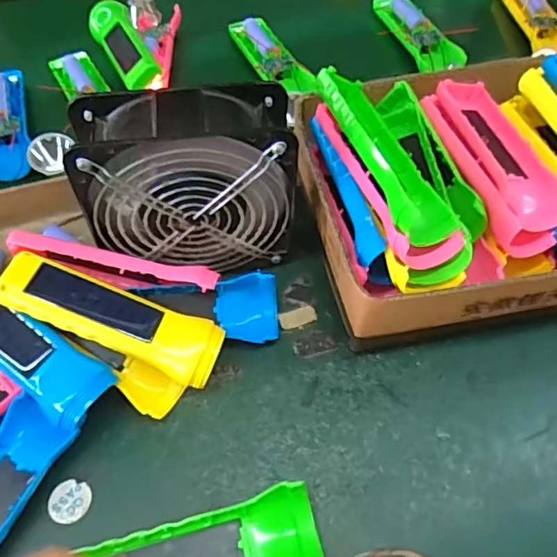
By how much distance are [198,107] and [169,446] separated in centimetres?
23.2

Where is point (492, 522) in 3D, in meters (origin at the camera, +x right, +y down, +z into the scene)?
(0.138, 0.158, 0.352)

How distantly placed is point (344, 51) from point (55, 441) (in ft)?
1.766

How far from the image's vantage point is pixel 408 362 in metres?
0.418

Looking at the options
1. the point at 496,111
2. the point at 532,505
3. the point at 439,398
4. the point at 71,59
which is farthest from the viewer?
the point at 71,59

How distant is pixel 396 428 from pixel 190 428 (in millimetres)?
148

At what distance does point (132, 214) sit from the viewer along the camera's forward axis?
379 mm

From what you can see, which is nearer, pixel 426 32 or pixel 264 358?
pixel 264 358

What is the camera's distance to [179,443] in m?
0.385

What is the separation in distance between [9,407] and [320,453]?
21.6 cm

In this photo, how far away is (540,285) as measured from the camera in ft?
1.243

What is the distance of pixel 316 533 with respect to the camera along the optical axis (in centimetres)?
34.9

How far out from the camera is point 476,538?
1.135ft

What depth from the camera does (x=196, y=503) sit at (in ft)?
1.186

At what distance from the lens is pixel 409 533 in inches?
13.70

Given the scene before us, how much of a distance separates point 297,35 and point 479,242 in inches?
15.84

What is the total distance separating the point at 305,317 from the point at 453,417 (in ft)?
0.434

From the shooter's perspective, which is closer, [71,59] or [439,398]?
[439,398]

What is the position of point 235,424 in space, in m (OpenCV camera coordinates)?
(-0.031, 0.106, 0.393)

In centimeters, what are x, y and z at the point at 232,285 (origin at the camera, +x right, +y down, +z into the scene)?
(-3.6, 0.6, 42.2)

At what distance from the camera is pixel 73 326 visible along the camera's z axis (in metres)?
0.377

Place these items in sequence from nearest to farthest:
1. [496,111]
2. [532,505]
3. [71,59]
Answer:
[532,505], [496,111], [71,59]
